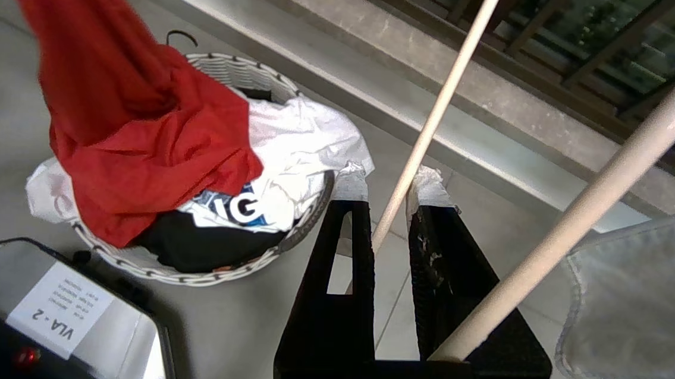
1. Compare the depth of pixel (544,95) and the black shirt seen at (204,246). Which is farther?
Pixel (544,95) is the more distant one.
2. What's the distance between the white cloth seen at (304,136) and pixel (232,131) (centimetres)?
The distance is about 10.4 cm.
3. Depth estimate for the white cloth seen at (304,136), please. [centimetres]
The white cloth seen at (304,136) sits about 58.1 cm away.
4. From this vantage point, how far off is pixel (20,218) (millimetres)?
Pixel (20,218) sits about 829 mm away.
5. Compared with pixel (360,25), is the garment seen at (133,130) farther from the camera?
No.
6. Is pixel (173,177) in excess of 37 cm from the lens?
Yes.
